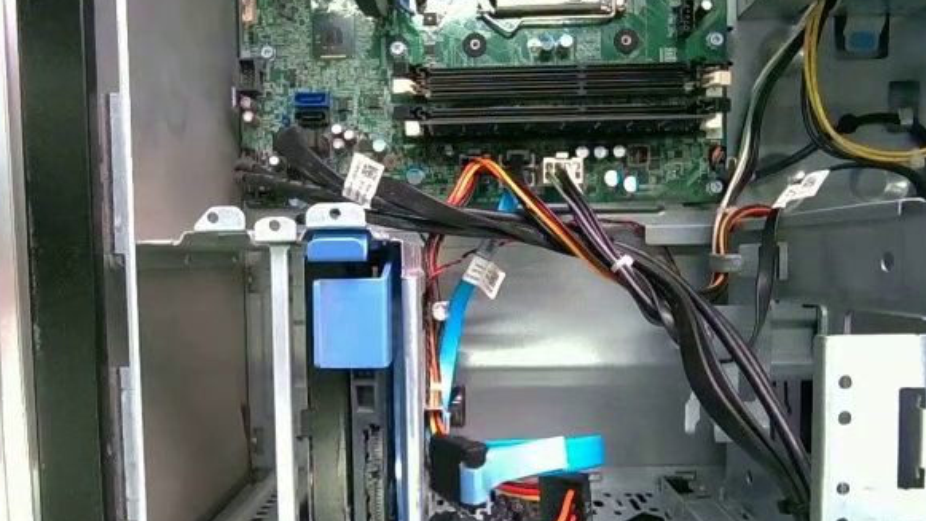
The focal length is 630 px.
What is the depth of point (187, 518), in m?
0.246
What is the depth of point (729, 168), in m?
0.310
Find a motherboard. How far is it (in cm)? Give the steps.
Location: (542, 37)
Opposite edges: (239, 54), (725, 54)
Size in the image = 725 - 239 = 486 px
Real size ≈ 24.4 cm
Depth = focal length × real size / size in the image = 630 × 24.4 / 486 = 31.6 cm
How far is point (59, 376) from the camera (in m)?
0.171
